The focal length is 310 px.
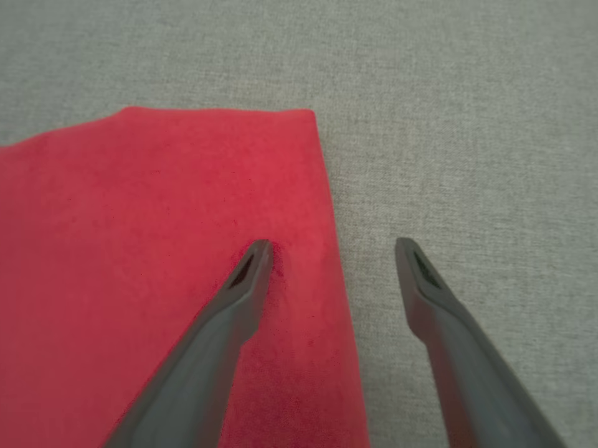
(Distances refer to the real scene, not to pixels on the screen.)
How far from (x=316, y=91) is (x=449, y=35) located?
86 millimetres

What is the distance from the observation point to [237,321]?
78mm

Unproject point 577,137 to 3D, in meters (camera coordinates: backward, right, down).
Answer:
(-0.143, 0.141, -0.044)

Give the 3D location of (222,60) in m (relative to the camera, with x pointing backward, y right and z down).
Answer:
(-0.165, -0.041, -0.087)

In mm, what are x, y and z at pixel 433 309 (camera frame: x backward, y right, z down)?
(-76, 34, 22)

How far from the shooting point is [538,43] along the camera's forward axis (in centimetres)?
16.3

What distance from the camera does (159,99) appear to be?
0.518 feet

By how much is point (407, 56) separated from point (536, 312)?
0.140 meters

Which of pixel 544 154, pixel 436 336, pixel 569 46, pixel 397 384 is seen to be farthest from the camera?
pixel 569 46

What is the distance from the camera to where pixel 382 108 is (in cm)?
15.1

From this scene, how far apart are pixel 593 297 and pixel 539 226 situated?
0.037 meters

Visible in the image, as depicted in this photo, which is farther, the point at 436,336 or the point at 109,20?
the point at 109,20

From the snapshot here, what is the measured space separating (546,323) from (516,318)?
0.51 inches

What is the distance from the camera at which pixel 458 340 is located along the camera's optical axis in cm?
6.7

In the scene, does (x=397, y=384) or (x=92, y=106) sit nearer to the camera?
(x=397, y=384)

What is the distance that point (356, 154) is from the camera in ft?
0.473

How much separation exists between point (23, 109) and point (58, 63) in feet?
0.104

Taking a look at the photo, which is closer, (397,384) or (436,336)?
(436,336)

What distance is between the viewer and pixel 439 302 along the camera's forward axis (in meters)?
0.077

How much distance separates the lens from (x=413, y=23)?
0.557 feet

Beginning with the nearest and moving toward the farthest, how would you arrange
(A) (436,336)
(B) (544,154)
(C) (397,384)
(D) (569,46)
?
(A) (436,336) < (C) (397,384) < (B) (544,154) < (D) (569,46)

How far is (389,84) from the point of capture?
156 mm
